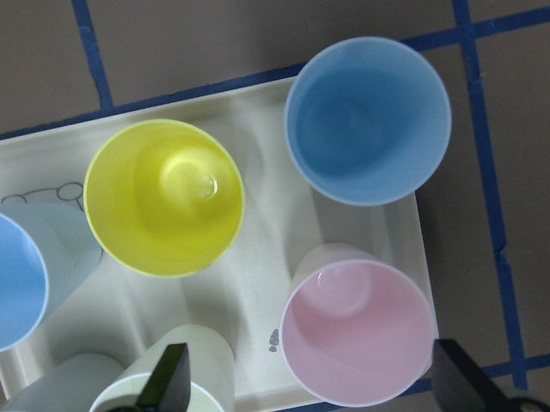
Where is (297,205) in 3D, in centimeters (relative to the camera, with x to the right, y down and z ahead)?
(1.4, -0.1, 26.7)

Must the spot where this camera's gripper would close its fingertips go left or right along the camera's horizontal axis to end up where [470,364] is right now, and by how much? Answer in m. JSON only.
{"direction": "right", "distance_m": 0.048}

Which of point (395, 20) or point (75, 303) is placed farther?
point (75, 303)

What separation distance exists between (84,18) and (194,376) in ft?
0.75

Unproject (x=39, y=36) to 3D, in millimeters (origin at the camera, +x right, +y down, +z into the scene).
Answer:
(-154, -111, 257)

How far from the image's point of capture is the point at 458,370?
124 millimetres

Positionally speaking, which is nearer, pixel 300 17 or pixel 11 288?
pixel 11 288

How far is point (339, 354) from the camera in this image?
0.796ft

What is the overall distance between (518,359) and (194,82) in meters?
0.30

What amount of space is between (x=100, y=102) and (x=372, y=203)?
0.624 ft

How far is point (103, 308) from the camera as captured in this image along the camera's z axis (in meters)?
0.28

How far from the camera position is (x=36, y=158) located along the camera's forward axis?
26.4 centimetres

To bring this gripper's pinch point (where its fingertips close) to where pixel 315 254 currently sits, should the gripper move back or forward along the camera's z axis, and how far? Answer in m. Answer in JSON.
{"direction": "forward", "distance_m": 0.089}

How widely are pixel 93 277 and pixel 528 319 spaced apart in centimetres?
30.7

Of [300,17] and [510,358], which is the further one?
[510,358]

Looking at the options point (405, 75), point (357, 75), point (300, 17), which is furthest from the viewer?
point (300, 17)

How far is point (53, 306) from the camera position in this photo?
198 millimetres

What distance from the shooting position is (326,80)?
0.22 m

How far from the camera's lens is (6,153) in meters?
0.26

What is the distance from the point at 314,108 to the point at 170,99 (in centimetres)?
9.4

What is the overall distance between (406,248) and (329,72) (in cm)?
13.2

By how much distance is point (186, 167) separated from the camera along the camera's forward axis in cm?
25.8

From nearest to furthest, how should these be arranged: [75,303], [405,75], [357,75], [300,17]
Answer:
[405,75], [357,75], [300,17], [75,303]

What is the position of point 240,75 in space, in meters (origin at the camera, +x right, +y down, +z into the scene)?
(-0.024, -0.085, 0.258)

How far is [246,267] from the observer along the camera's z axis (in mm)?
275

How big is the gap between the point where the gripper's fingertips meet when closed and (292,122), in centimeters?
10.2

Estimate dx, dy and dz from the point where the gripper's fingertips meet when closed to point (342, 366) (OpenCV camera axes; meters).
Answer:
(0.026, 0.036, 0.073)
